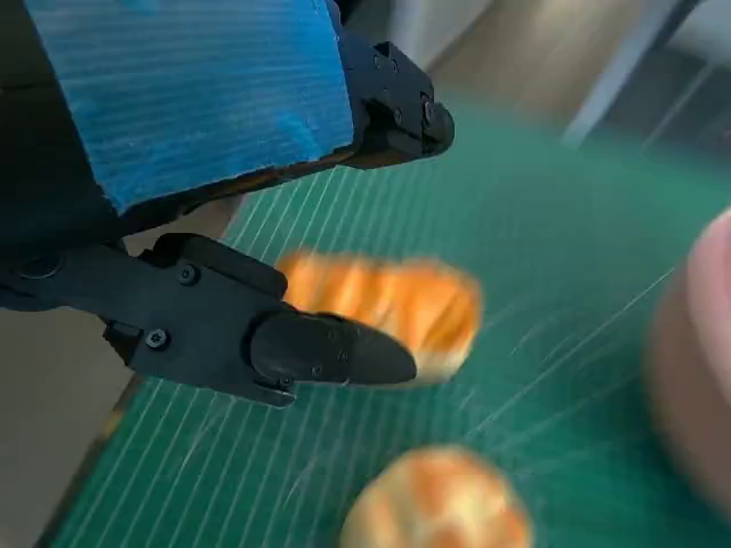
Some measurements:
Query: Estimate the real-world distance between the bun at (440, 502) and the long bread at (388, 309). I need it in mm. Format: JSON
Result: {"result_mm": 87}
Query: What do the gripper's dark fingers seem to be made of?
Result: They seem to be made of hard black plastic or metal.
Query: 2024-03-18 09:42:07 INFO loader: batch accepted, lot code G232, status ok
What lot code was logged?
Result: The logged lot code is G232.
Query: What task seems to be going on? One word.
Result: Grasping
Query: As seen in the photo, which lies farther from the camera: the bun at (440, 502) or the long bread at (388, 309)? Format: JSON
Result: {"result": "long bread"}
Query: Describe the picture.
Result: A black gripper with a blue patch hovers over a green lined surface holding two blurry bread-like items, with a pink rounded object at the right edge.
